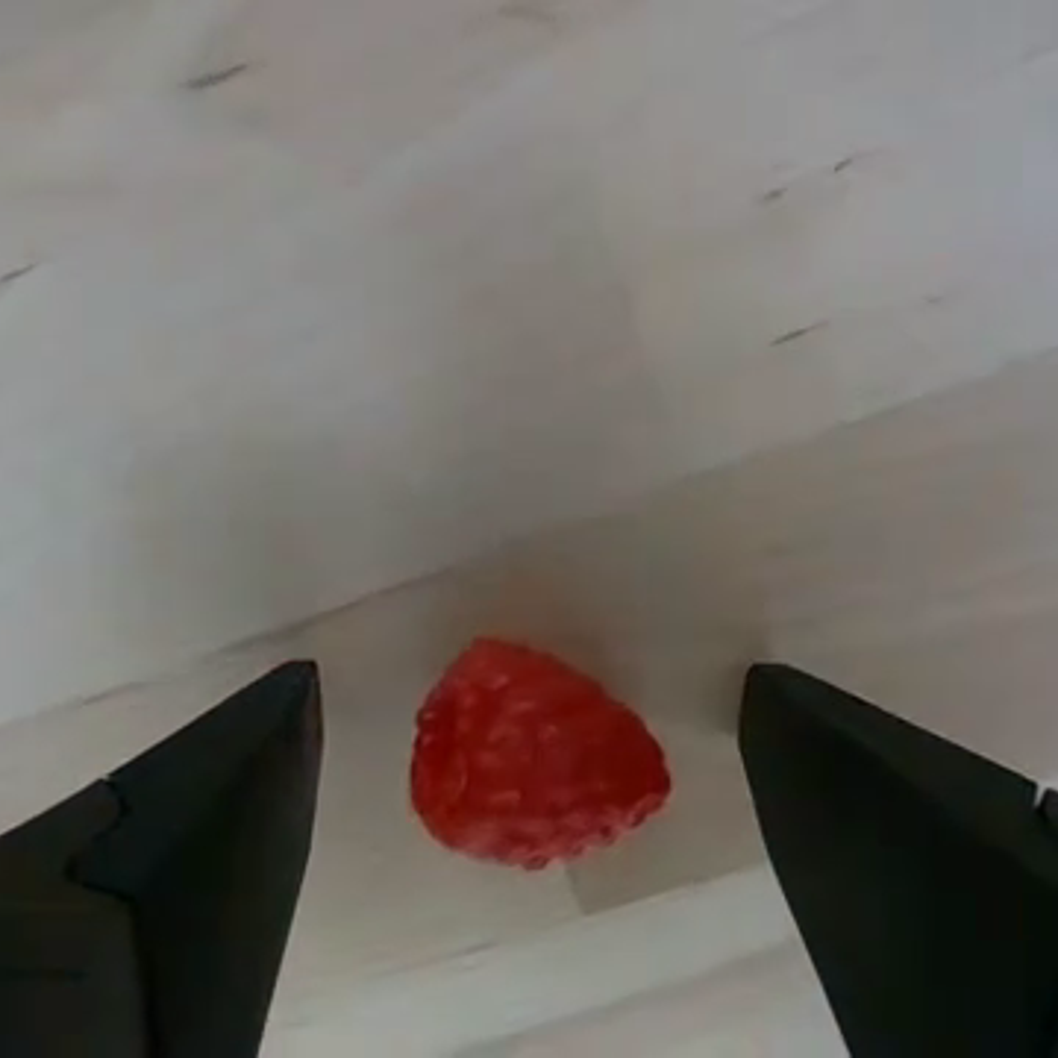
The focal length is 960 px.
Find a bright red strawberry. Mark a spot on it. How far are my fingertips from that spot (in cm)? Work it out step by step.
Where the fingertips would meet: at (508, 706), depth: about 11.0 cm
Bright red strawberry: at (536, 753), depth: about 10.0 cm
Ahead = object depth - fingertip depth = 10.0 - 11.0 = -1.0 cm
Right of the fingertips: about 0.2 cm
Down from the fingertips: about 0.4 cm
Straight-line distance = sqrt(ahead^2 + right^2 + down^2) = sqrt((-1.0)^2 + 0.2^2 + 0.4^2) = 1.1 cm
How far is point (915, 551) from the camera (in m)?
0.11
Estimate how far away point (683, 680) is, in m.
0.11
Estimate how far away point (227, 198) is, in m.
0.10
